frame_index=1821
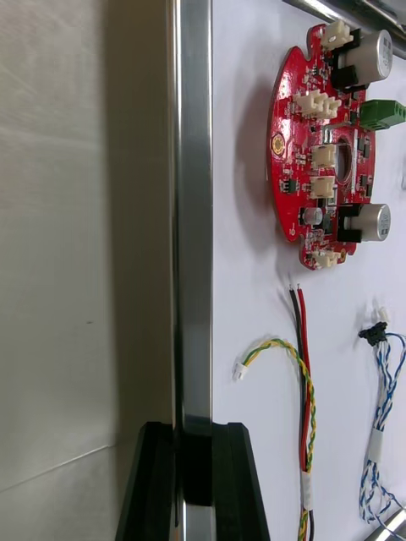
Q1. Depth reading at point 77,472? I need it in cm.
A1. 10.4

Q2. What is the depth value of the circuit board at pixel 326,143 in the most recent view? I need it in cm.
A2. 14.5

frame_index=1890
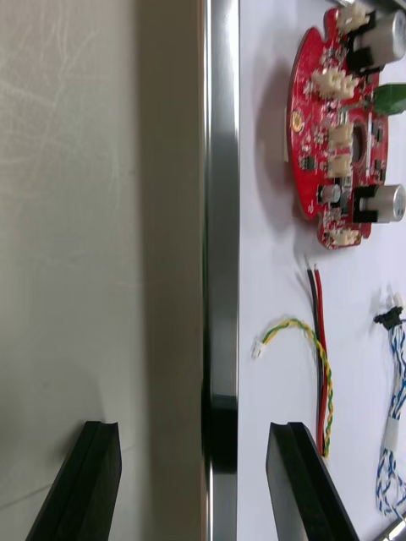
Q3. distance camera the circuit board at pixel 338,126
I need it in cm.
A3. 12.4

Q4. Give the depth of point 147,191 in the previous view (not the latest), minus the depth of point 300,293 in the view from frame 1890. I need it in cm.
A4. -4.0

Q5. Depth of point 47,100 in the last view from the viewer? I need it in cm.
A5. 8.9

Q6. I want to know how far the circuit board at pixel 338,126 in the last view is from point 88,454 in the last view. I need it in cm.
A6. 13.6

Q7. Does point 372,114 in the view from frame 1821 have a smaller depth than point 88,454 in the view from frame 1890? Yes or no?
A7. No

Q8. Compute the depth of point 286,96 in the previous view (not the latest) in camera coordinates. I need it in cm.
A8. 13.1

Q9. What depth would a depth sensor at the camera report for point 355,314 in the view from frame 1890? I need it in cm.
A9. 17.1

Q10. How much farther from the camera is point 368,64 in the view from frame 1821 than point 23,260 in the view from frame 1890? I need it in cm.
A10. 4.8

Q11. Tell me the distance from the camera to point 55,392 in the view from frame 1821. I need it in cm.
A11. 9.7

